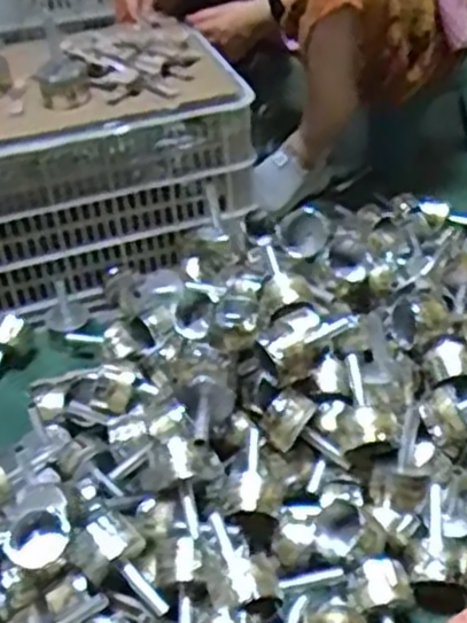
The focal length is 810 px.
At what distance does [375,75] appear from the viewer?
1.160m

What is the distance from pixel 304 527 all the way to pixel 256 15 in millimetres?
876

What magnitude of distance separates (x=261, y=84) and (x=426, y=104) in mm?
420

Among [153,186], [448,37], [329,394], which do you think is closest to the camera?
[329,394]

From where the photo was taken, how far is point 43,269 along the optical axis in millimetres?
1142

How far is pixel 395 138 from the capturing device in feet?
4.984

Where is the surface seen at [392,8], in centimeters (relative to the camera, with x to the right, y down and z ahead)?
(21.2, -40.2, 109.7)

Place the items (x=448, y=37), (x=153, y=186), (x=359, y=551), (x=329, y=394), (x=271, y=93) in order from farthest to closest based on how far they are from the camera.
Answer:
(x=271, y=93), (x=448, y=37), (x=153, y=186), (x=329, y=394), (x=359, y=551)

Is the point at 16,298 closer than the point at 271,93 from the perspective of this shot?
Yes

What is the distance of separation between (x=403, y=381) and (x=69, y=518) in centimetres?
38.7

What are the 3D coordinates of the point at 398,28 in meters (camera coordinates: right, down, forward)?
(0.224, -0.382, 1.113)

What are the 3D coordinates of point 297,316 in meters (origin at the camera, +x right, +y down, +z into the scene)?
(0.073, 0.006, 0.914)

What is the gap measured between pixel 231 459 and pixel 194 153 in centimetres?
43.6

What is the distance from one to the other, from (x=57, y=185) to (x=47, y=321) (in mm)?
208

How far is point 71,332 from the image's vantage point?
1.131 m

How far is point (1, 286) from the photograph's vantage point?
114.5 centimetres

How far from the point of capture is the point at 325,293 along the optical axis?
3.221 feet

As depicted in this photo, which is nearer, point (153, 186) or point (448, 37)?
point (153, 186)

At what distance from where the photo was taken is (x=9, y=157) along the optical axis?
3.459ft

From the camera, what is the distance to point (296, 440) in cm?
86.5

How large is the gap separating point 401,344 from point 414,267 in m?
0.183

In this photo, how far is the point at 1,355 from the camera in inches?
43.93
